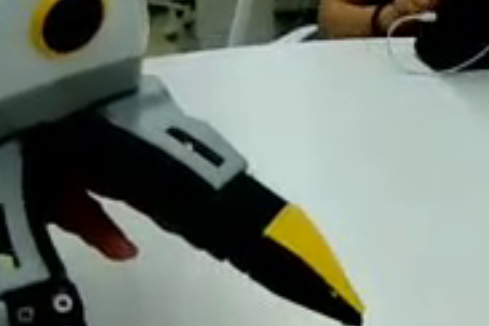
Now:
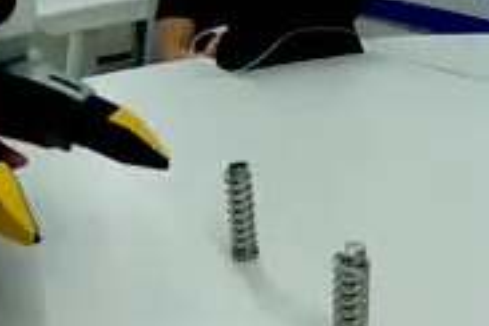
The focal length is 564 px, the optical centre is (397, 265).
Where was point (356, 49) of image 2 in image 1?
out of view
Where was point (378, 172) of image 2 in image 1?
out of view
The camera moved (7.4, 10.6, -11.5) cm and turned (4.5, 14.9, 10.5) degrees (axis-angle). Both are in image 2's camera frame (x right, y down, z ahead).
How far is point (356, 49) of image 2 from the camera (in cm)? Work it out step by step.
In image 1: out of view, so can't triangulate
Depth ~ 83.5 cm
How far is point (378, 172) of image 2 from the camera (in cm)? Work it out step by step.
In image 1: out of view, so can't triangulate
Depth ~ 44.1 cm
